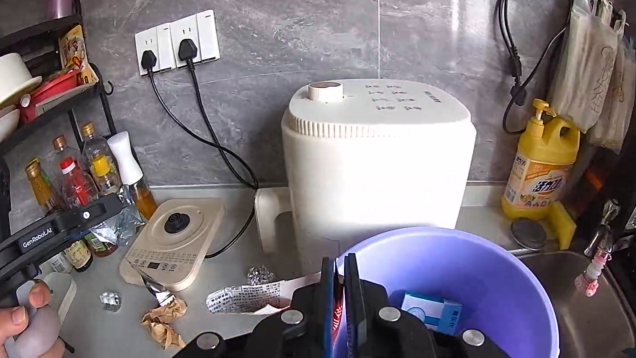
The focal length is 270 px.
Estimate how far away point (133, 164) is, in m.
0.438
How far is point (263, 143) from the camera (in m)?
0.474
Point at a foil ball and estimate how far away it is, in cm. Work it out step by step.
Position in the image: (259, 275)
Edges: (246, 277), (275, 273)
Span in pixels = √((275 - 246)² + (277 - 273)²) = 29 px
Real span ≈ 4.0 cm
Depth = focal length × real span / span in pixels = 270 × 4.0 / 29 = 37.2 cm
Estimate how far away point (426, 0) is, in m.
0.325
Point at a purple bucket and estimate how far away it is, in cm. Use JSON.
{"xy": [491, 266], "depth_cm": 21.5}
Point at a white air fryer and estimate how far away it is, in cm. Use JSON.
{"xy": [375, 172], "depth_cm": 22.9}
